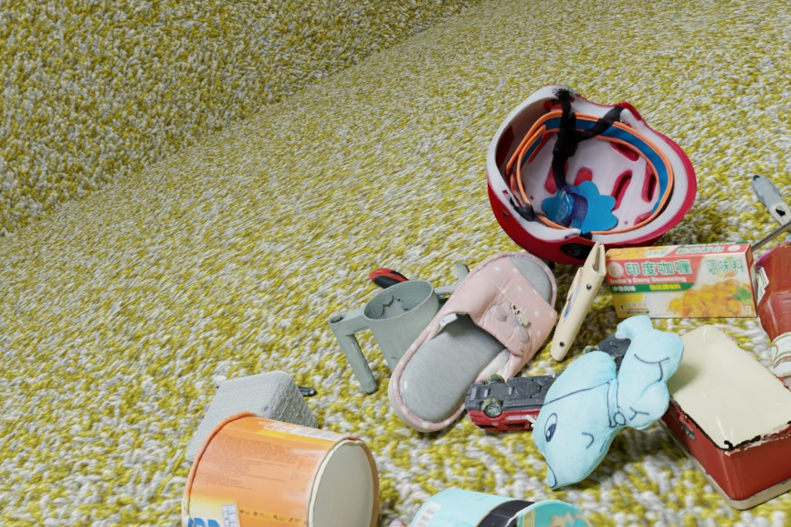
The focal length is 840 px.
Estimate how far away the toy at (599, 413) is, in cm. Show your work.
Opposite edges: (539, 451), (680, 338)
True size across the line of sight ≈ 15.7 cm
Size in pixels = sqrt((680 - 539)^2 + (451 - 338)^2) = 181 px
Distance from the camera = focal length * true size / size in pixels = 840 * 15.7 / 181 = 72.9 cm
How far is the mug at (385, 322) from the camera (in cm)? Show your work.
Opposite edges: (343, 352), (439, 300)
True size across the line of sight ≈ 12.4 cm
Size in pixels = sqrt((439 - 343)^2 + (352 - 300)^2) = 109 px
Distance from the camera = focal length * true size / size in pixels = 840 * 12.4 / 109 = 95.6 cm
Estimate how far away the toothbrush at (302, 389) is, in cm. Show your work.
Opposite edges: (213, 380), (317, 392)
True size across the line of sight ≈ 13.3 cm
Size in pixels = sqrt((317 - 213)^2 + (392 - 380)^2) = 105 px
Distance from the camera = focal length * true size / size in pixels = 840 * 13.3 / 105 = 106.4 cm
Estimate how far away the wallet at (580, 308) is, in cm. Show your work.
Opposite edges: (604, 246), (552, 357)
True size across the line of sight ≈ 13.2 cm
Size in pixels = sqrt((604 - 552)^2 + (357 - 246)^2) = 123 px
Distance from the camera = focal length * true size / size in pixels = 840 * 13.2 / 123 = 90.1 cm
